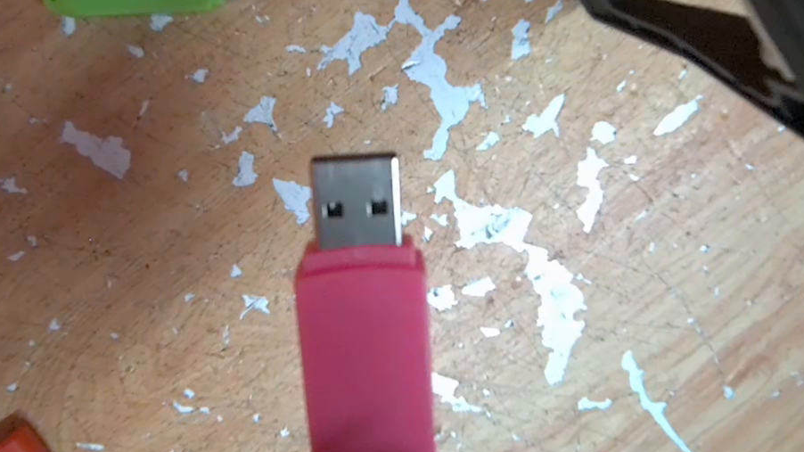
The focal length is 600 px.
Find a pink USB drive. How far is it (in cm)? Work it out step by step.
Position in the image: (365, 272)
Edge pixels: (301, 351), (429, 340)
Apparent size = √((429 − 301)² + (351 − 340)²) = 128 px
True size ≈ 1.7 cm
Distance from the camera = focal length × true size ÷ apparent size = 600 × 1.7 ÷ 128 = 8.0 cm
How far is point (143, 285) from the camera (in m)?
0.166
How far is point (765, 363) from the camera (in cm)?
19.1
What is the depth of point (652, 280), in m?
0.183
